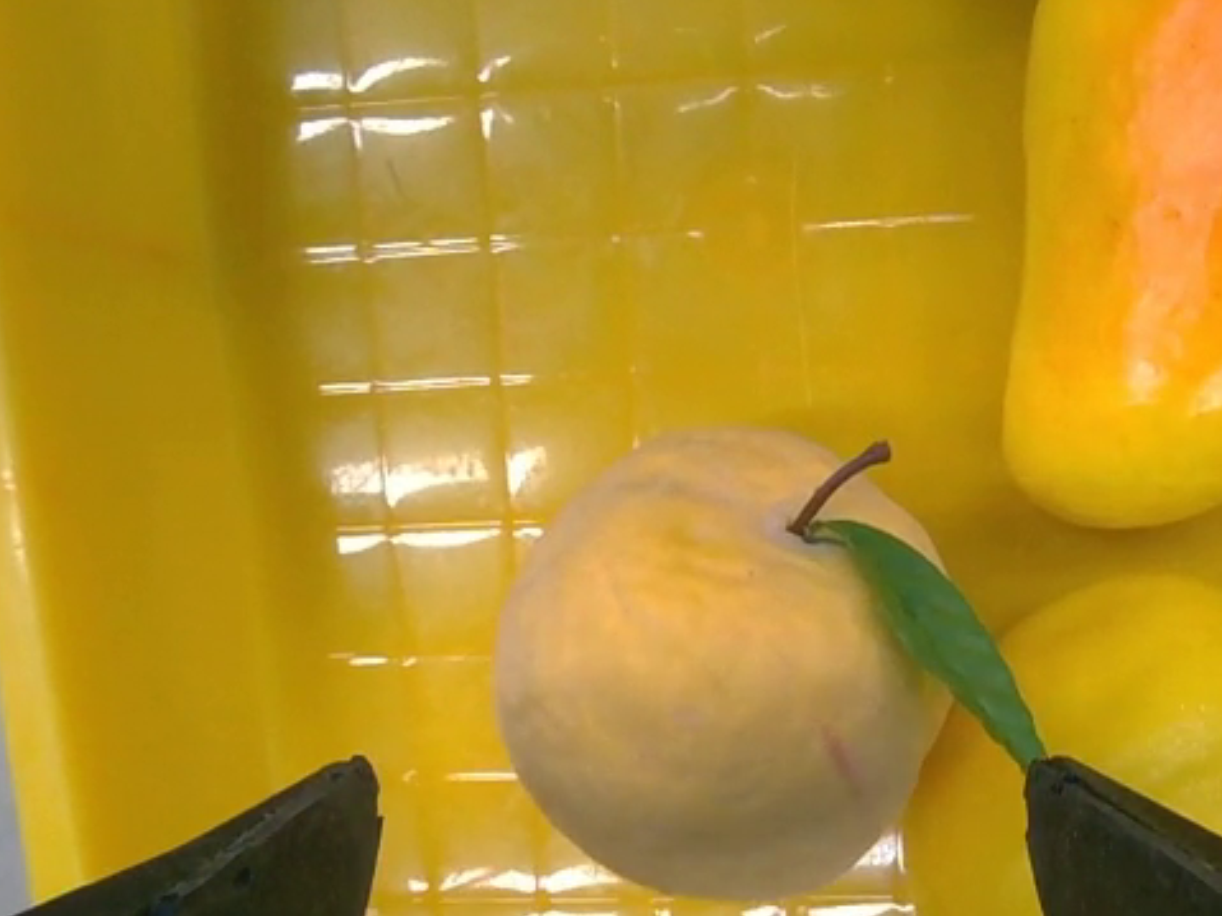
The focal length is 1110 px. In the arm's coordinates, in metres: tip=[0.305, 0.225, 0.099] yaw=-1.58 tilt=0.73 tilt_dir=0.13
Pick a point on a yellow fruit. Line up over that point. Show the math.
Yellow fruit: at (1185, 687)
Going straight down, the gripper lands at: (710, 790)
Error right in the picture: about 0.070 m
Error up in the picture: about 0.014 m
Picture right, in the arm's axes = (cos(yaw), sin(yaw)) = (cos(-1.58), sin(-1.58)) = (-0.009, -1.000)
Picture up, in the arm's axes = (-sin(yaw), cos(yaw)) = (1.000, -0.009)
Move = error right * picture right + error up * picture up = 0.070 * (-0.009, -1.000) + 0.014 * (1.000, -0.009) = (0.013, -0.070) m
New position = tip + move = (0.305, 0.225) + (0.013, -0.070) = (0.318, 0.155) m
Length of the move = sqrt(0.013^2 + (-0.070)^2) = 0.071 m
Lined up before the move (within 0.02 m)? 0.071 >= 0.02, so no
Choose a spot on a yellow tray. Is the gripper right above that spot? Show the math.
Yellow tray: at (381, 241)
Going straight down, the gripper lands at: (710, 790)
Error right in the picture: about -0.073 m
Error up in the picture: about 0.093 m
Picture right, in the arm's axes = (cos(yaw), sin(yaw)) = (cos(-1.58), sin(-1.58)) = (-0.009, -1.000)
Picture up, in the arm's axes = (-sin(yaw), cos(yaw)) = (1.000, -0.009)
Move = error right * picture right + error up * picture up = -0.073 * (-0.009, -1.000) + 0.093 * (1.000, -0.009) = (0.094, 0.072) m
New position = tip + move = (0.305, 0.225) + (0.094, 0.072) = (0.399, 0.297) m
Length of the move = sqrt(0.094^2 + 0.072^2) = 0.118 m
Lined up (within 0.02 m)? 0.118 >= 0.02, so no
